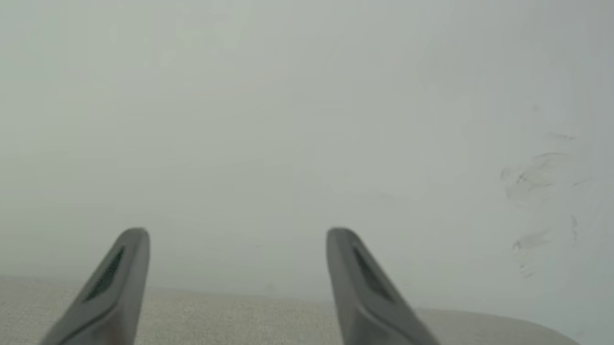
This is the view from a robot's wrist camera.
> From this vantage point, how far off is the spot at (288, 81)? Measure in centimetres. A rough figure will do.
59 cm.
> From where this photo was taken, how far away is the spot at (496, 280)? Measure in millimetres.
666 mm.
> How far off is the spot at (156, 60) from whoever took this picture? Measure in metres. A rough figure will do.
0.57 m.
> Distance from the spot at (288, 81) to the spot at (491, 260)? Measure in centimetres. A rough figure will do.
37 cm.
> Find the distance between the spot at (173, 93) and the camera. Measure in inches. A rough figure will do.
23 in.
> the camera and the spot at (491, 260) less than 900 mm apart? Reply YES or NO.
YES.
